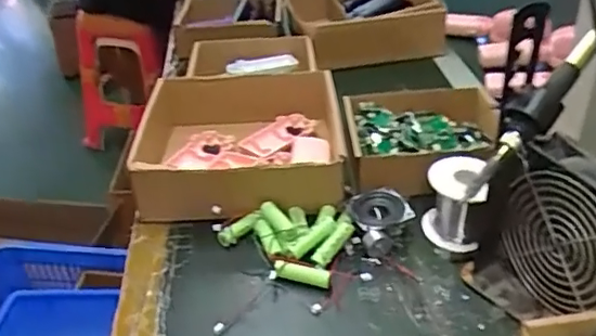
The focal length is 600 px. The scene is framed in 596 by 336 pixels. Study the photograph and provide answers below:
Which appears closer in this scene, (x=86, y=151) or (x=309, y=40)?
(x=309, y=40)

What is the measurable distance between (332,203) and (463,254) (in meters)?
0.133

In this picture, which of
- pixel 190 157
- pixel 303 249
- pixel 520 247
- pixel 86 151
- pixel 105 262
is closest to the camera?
pixel 520 247

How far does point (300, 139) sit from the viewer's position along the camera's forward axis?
0.685 meters

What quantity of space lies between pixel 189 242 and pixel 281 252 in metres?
0.095

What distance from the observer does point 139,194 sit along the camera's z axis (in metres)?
0.577

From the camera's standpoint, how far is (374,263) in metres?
0.533

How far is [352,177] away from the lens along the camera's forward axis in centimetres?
60.0

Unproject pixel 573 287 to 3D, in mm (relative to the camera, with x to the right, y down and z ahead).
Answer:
(203, 88, 445)

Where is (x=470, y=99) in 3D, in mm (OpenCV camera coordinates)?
(200, -80, 702)

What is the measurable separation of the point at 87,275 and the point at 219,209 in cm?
65.5

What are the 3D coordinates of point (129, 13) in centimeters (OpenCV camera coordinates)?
(-46.7, -42.8, 167.2)

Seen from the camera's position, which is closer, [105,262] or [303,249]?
[303,249]

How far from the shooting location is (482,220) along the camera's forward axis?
1.693 ft

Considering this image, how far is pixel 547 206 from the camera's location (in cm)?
45.1

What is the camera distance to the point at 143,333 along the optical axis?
1.602 feet

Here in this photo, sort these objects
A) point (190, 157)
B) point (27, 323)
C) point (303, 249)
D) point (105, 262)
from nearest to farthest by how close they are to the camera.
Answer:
1. point (303, 249)
2. point (190, 157)
3. point (27, 323)
4. point (105, 262)

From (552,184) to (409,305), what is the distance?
5.83 inches

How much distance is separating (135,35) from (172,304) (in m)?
1.377

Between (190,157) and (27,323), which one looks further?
(27,323)

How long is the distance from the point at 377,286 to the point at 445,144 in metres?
0.203

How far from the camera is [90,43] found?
5.835 ft

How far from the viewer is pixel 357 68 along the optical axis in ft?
2.855
